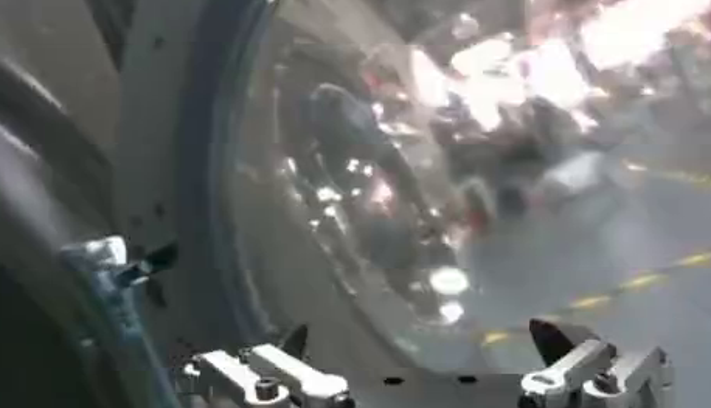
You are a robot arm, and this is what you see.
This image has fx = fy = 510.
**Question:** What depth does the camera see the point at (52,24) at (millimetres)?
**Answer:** It's about 403 mm away.

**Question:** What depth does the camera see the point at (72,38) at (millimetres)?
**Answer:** It's about 413 mm away.

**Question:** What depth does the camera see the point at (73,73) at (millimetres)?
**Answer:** It's about 397 mm away.

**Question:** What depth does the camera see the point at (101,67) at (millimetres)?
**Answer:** It's about 423 mm away.

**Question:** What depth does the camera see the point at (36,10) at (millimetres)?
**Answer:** It's about 396 mm away.

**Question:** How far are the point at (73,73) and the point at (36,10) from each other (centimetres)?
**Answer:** The distance is about 5.2 cm.

